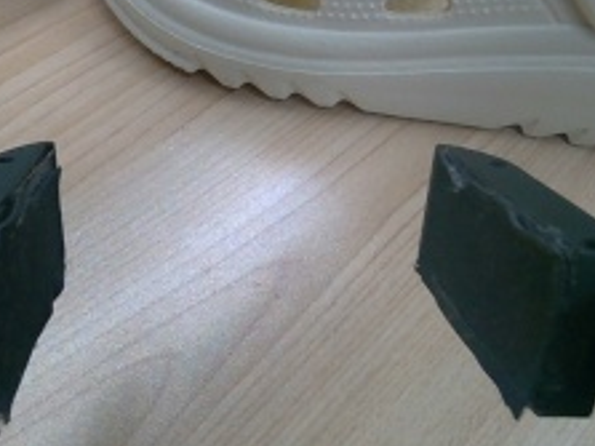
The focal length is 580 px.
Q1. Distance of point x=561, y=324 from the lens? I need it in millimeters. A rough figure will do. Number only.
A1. 80

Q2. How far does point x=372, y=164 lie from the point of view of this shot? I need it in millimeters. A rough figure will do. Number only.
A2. 187

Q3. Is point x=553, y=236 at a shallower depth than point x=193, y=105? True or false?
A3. true

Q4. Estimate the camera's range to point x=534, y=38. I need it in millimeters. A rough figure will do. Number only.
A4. 177

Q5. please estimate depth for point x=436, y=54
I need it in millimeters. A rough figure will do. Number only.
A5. 179

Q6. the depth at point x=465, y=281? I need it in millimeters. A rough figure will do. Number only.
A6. 99

